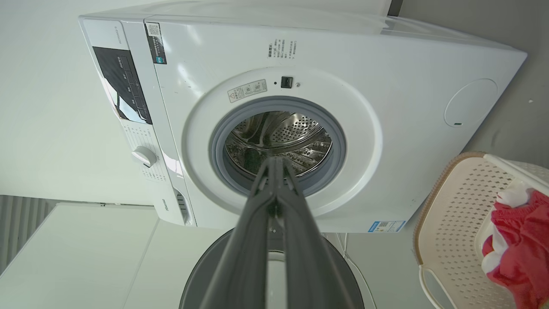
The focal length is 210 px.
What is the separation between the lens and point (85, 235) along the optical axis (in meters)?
1.522

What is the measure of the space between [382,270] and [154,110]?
1026 mm

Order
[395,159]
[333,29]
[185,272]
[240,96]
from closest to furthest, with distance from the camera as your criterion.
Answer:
[333,29]
[240,96]
[395,159]
[185,272]

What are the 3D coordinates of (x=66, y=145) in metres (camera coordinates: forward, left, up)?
(1.322, 1.309, 0.041)

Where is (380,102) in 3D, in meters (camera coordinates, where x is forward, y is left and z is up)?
(0.423, -0.217, 0.100)

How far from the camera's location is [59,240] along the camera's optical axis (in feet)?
4.875

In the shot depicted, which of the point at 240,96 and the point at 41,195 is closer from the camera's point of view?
the point at 240,96

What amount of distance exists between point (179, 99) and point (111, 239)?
1.626m

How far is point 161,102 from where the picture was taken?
1.390 ft

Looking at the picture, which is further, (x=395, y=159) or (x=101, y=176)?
(x=101, y=176)

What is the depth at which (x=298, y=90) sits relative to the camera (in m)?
0.427

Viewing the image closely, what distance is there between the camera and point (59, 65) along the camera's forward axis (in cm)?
99.9

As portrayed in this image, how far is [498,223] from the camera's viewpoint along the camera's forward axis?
372 millimetres

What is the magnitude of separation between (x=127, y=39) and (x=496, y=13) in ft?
2.541

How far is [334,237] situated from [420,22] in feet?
4.110

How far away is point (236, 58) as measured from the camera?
1.207 feet

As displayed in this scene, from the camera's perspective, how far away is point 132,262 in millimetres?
1375

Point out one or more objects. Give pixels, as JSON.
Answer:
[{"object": "door", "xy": [347, 279]}]
